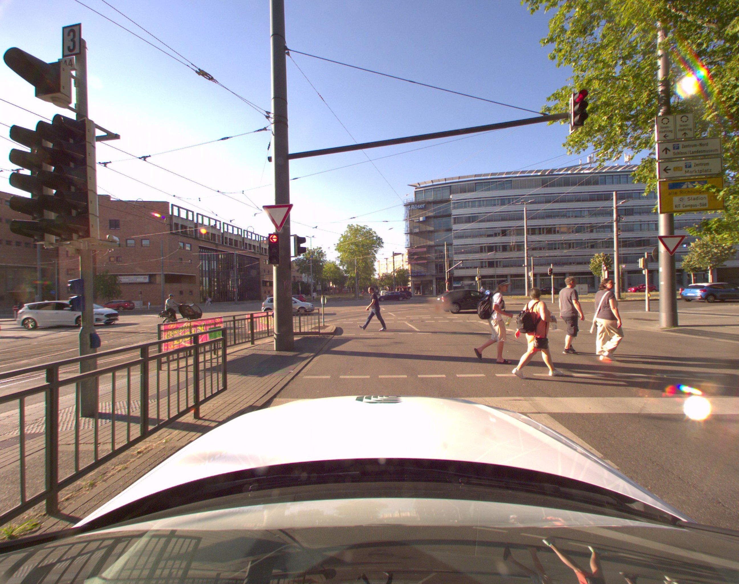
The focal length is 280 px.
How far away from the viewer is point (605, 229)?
57.2m

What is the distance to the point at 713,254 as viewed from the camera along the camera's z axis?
87.6 feet

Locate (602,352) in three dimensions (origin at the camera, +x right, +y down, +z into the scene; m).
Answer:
(4.89, 1.30, 5.94)

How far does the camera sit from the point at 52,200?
3.26m

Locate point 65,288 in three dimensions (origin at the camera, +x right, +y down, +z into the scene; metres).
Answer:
(-56.66, -0.39, 50.70)

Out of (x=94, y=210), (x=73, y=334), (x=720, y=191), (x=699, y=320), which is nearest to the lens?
(x=94, y=210)

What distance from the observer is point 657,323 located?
11006mm

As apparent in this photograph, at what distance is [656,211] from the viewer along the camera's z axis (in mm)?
10214

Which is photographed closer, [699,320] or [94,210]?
[94,210]

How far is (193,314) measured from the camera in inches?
580

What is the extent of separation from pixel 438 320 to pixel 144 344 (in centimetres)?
1299

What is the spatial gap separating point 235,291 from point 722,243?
6681 centimetres

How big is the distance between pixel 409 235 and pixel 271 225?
2306 inches

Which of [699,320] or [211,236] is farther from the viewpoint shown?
[211,236]

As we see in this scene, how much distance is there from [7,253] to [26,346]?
66.3m

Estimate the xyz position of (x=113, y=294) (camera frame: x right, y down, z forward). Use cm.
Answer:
(-4425, 65, 4687)

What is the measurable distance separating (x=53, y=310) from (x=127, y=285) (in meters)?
44.4

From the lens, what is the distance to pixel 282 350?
24.4ft

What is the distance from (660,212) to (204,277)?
7130 cm

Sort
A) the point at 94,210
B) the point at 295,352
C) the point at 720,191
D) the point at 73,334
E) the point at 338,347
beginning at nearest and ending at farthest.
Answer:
the point at 94,210
the point at 295,352
the point at 338,347
the point at 720,191
the point at 73,334

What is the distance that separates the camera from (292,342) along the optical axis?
7.67m

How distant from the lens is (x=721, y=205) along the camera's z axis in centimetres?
986

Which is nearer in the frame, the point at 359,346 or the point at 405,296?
the point at 359,346
